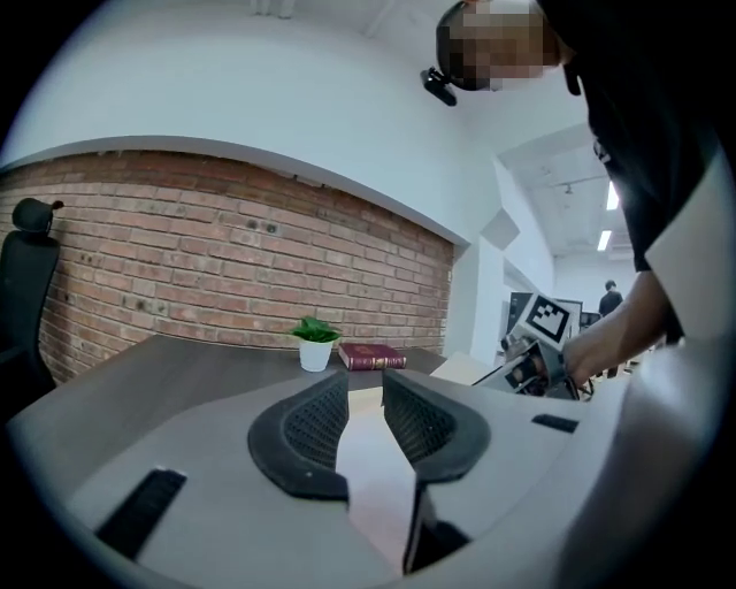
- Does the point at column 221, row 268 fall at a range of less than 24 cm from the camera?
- no
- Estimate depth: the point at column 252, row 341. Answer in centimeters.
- approx. 55 cm
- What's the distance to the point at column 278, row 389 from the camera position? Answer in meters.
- approx. 0.08 m
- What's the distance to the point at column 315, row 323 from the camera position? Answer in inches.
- approx. 20 in
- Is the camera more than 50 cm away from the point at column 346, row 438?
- no
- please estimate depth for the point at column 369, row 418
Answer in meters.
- approx. 0.30 m
